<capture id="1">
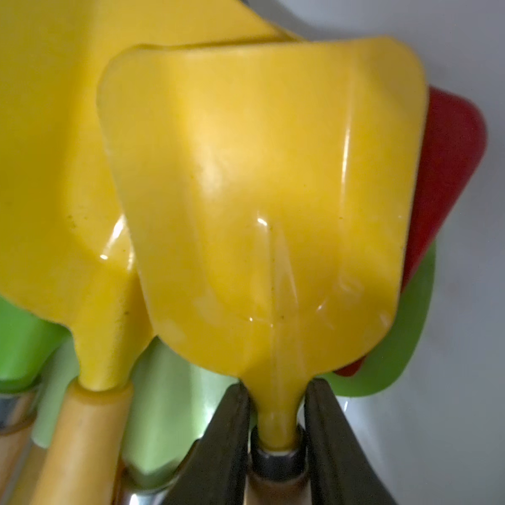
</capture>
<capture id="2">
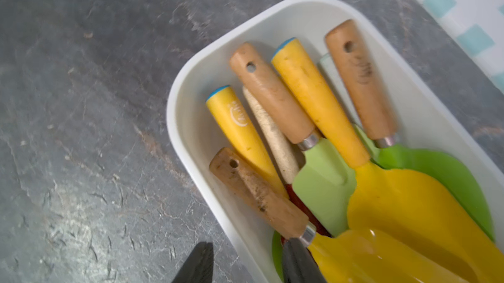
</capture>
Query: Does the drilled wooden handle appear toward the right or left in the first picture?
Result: left
